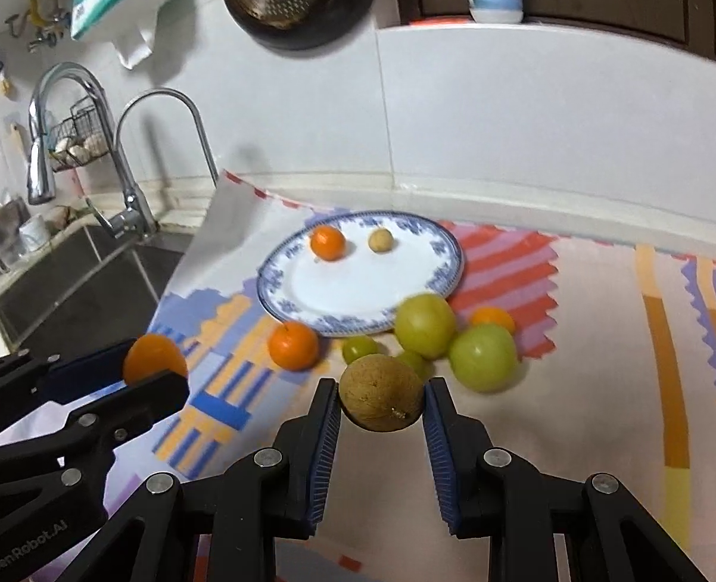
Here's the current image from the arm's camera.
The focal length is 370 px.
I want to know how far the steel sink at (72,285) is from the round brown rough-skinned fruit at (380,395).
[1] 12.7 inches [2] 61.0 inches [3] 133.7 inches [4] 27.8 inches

4

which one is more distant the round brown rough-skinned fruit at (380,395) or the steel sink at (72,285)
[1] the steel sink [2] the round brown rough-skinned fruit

1

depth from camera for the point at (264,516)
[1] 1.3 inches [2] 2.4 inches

2

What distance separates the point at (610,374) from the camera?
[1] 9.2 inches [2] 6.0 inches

1

